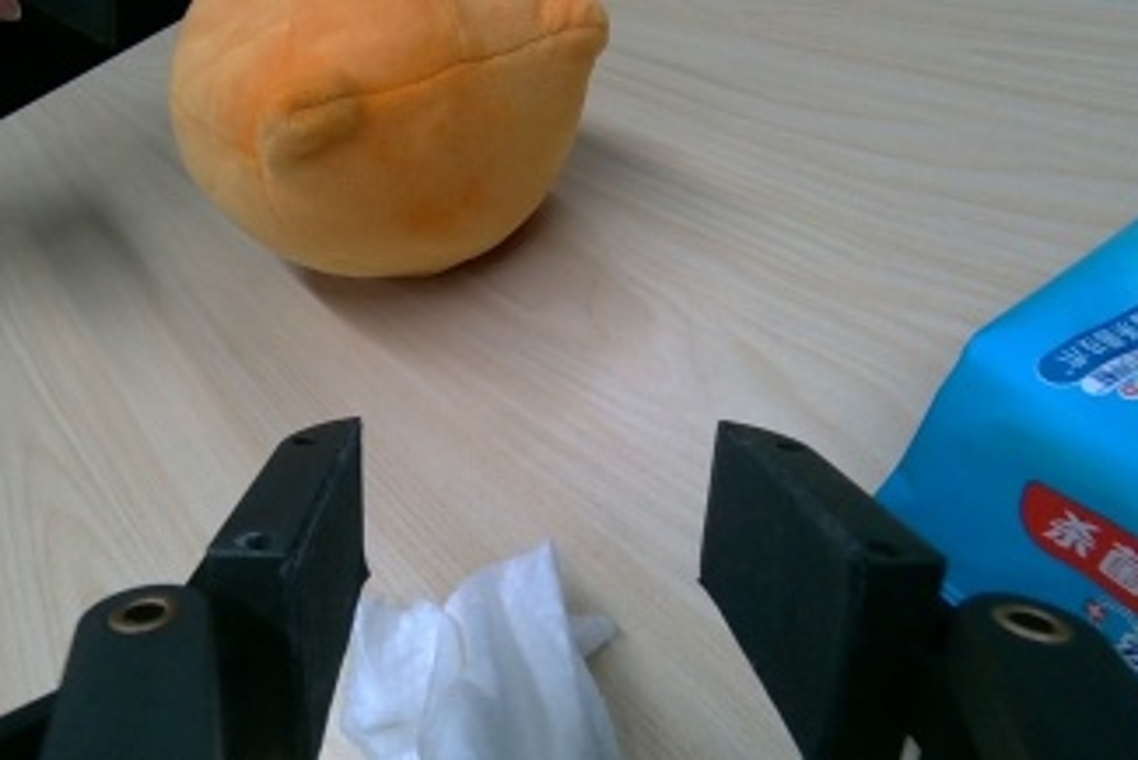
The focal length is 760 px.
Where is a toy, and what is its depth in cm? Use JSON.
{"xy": [376, 113], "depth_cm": 20.1}
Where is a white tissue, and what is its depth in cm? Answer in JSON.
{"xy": [474, 712], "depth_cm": 13.9}
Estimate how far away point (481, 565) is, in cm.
19.3
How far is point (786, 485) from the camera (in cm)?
8.3
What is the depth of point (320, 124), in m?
0.199
